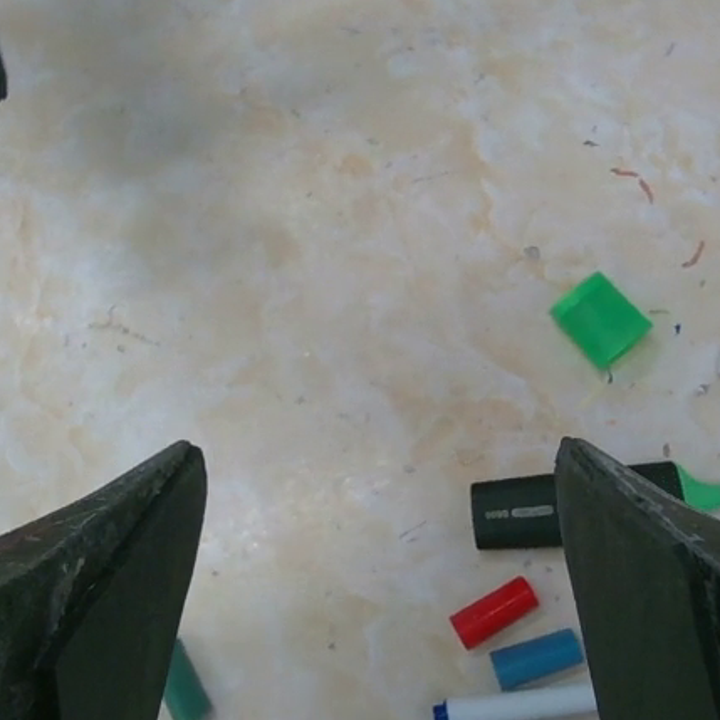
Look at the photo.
Q: Do you disagree or agree: the gripper isn't to the left of the blue cap at pixel (x=531, y=660) in the wrist camera image.
A: disagree
Q: To nudge the red cap at pixel (x=511, y=601) with the gripper, which way should the gripper head, right or left, from the camera's view?
A: right
Q: To grab the red cap at pixel (x=511, y=601), should the gripper head left or right in the camera's view?
A: right
